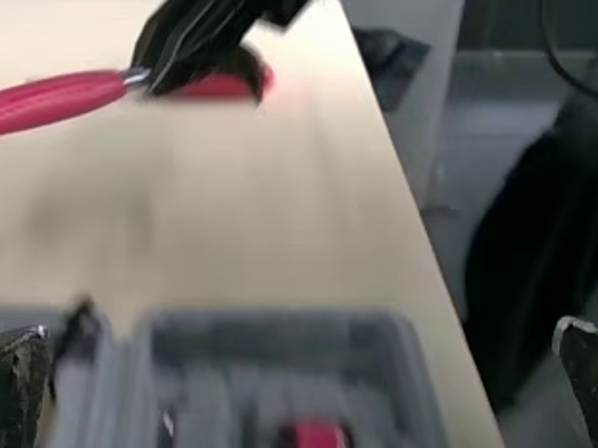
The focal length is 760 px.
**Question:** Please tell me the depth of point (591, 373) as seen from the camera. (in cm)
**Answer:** 10.1 centimetres

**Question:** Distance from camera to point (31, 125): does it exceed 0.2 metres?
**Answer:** Yes

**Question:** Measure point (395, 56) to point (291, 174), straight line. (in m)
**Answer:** 0.651 metres

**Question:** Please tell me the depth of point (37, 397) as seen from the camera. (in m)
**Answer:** 0.094 metres

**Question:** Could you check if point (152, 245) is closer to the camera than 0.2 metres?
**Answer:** No

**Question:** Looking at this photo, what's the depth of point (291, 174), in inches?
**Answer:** 17.8 inches

